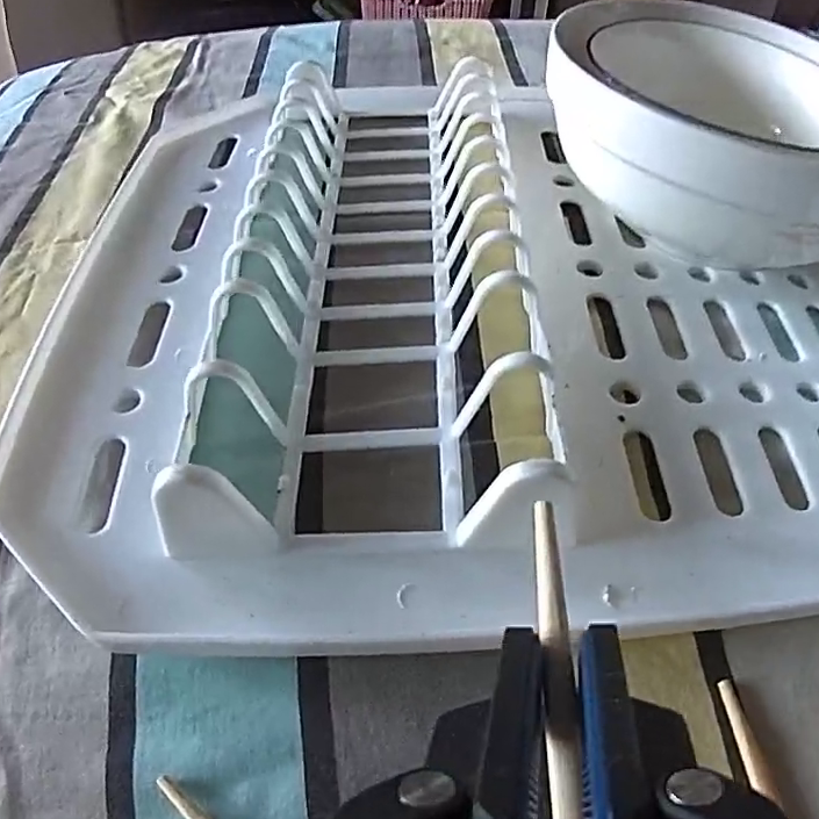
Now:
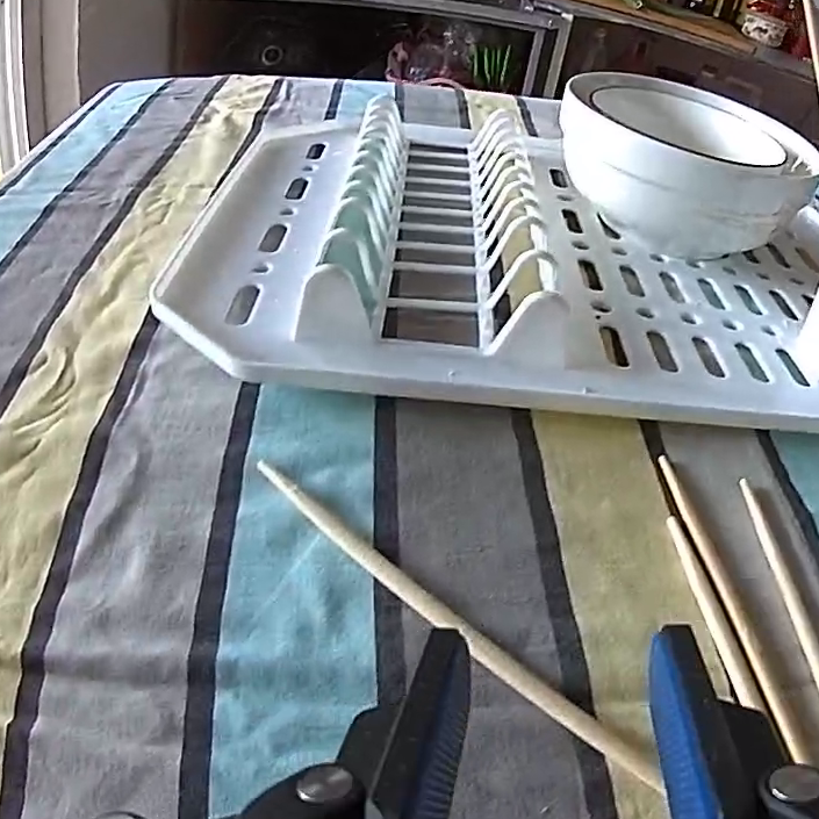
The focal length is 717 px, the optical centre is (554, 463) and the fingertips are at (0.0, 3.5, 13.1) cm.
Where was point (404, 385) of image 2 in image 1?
[328, 645]
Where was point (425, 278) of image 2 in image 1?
[364, 370]
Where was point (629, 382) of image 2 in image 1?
[674, 556]
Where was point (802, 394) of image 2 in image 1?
out of view
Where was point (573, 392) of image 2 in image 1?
[591, 610]
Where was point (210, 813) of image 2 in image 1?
out of view
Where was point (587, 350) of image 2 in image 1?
[608, 501]
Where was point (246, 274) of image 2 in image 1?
[109, 416]
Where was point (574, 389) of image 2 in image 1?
[592, 601]
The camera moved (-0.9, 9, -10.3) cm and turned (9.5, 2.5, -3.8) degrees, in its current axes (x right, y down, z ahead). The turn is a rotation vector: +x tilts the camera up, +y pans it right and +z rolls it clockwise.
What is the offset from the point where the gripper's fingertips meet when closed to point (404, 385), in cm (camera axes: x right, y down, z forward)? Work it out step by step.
Match in image 1: (328, 645)
Lens distortion: large, but it mostly cancels out here
Without the rotation = (328, 645) rotated by (-9.5, -2.5, 3.8) degrees = (262, 764)
Parallax in y = 764 - 385 = 379 px
Pixels from centre = 764 - 463 = 301 px
Depth = (focal length * move down - pixels from centre * move ahead) / parallax = (717 * 9 - 301 * (-10.3)) / 379 = (6453 - (-3100.3)) / 379 = 9553.3 / 379 = 25.2 cm
Right of the camera = (x - centre x) * depth / focal length = (404 - 554) * 25.2 / 717 = -5.3 cm
Down from the camera = (y - centre y) * depth / focal length = (385 - 463) * 25.2 / 717 = -2.7 cm
From the fingertips = (right, down, depth) - fingertips = (-5.3, -2.7, 25.2) - (0.0, 3.5, 13.1) = (-5.3, -6.2, 12.1) cm
Between the fingers? no
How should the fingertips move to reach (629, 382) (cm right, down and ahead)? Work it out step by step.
Match in image 1: (674, 556)
Lens distortion: small
Without the rotation = (674, 556) rotated by (-9.5, -2.5, 3.8) degrees = (635, 687)
Parallax in y = 687 - 382 = 305 px
Pixels from centre = 687 - 463 = 224 px
Depth = (focal length * move down - pixels from centre * move ahead) / parallax = (717 * 9 - 224 * (-10.3)) / 305 = (6453 - (-2307.2)) / 305 = 8760.2 / 305 = 28.7 cm
Right of the camera = (x - centre x) * depth / focal length = (629 - 554) * 28.7 / 717 = 3.0 cm
Down from the camera = (y - centre y) * depth / focal length = (382 - 463) * 28.7 / 717 = -3.2 cm
From the fingertips = (right, down, depth) - fingertips = (3.0, -3.2, 28.7) - (0.0, 3.5, 13.1) = (3.0, -6.7, 15.6) cm
Between the fingers? no
